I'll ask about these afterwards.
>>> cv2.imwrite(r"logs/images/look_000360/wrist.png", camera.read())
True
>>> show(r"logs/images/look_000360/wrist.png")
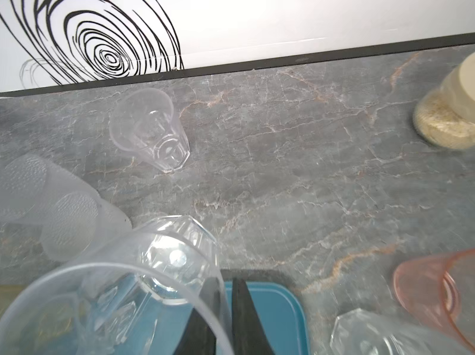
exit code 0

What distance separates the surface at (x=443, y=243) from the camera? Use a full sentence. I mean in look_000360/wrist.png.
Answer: The depth of the surface at (x=443, y=243) is 24.0 cm.
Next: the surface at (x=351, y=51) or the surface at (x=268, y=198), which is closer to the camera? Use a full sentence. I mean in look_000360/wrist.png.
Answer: Comparing the surface at (x=351, y=51) and the surface at (x=268, y=198), the smaller distance from the camera belongs to the surface at (x=268, y=198).
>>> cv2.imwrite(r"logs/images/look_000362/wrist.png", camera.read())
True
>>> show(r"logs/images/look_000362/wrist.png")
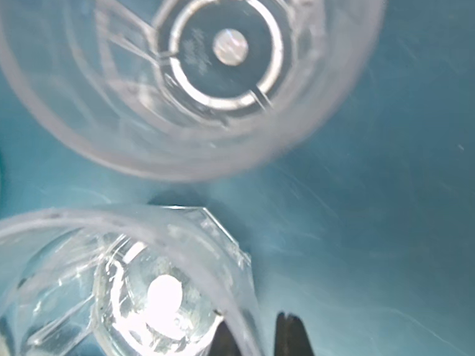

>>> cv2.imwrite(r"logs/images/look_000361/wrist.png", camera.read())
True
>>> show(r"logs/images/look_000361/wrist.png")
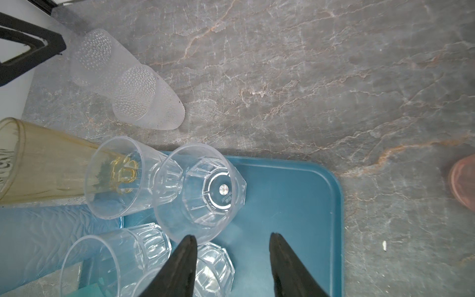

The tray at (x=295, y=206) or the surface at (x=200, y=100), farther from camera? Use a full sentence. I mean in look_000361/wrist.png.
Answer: In terms of distance to the camera, between the tray at (x=295, y=206) and the surface at (x=200, y=100) the larger belongs to the surface at (x=200, y=100).
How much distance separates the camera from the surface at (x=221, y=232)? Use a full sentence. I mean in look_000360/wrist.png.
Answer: The camera's distance to the surface at (x=221, y=232) comes out to 26.7 cm.
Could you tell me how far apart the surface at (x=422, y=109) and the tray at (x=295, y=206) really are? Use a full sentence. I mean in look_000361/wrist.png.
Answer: The tray at (x=295, y=206) lies at a distance from the surface at (x=422, y=109) of about 17.2 cm.
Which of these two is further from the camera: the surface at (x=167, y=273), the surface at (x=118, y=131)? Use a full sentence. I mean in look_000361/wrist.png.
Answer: Between the surface at (x=167, y=273) and the surface at (x=118, y=131), the one lying at greater depth is the surface at (x=118, y=131).
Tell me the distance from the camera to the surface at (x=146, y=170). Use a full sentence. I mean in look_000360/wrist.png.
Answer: Looking through the camera, the surface at (x=146, y=170) is about 31.0 cm away.
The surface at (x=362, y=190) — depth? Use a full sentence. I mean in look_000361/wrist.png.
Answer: The camera sees the surface at (x=362, y=190) at a depth of 18.9 cm.
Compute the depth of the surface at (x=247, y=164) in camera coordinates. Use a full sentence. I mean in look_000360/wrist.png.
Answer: Measured from the camera, the surface at (x=247, y=164) is 29.5 cm away.
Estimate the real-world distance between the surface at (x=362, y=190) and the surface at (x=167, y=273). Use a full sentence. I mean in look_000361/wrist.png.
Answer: The surface at (x=362, y=190) and the surface at (x=167, y=273) are 21.3 cm apart.
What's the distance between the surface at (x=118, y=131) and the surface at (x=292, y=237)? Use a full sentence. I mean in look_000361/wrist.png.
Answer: From the surface at (x=118, y=131) to the surface at (x=292, y=237) it is 33.8 cm.
